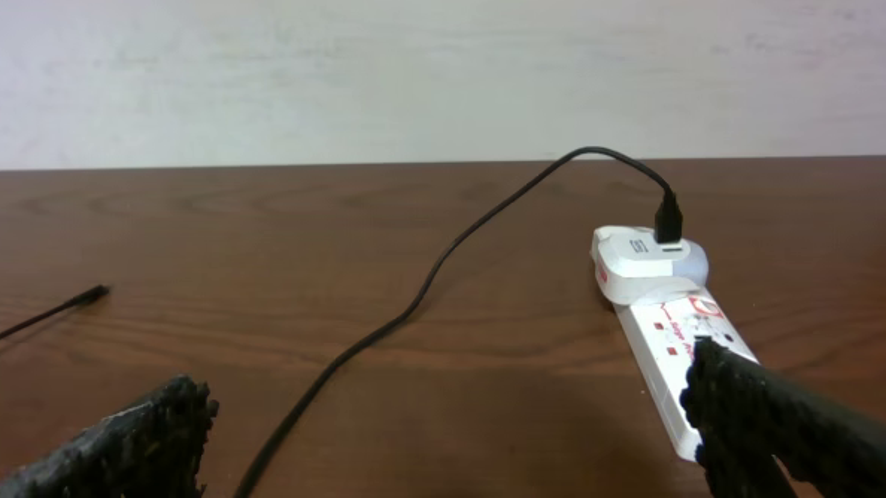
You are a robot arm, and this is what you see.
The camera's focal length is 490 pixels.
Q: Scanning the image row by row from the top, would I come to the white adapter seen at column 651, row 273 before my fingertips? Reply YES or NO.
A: YES
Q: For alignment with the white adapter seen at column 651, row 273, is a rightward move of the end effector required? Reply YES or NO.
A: YES
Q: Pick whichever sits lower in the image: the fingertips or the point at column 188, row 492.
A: the point at column 188, row 492
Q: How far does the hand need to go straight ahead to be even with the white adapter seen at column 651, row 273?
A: ~0.201 meters
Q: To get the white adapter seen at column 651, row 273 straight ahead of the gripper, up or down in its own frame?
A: down
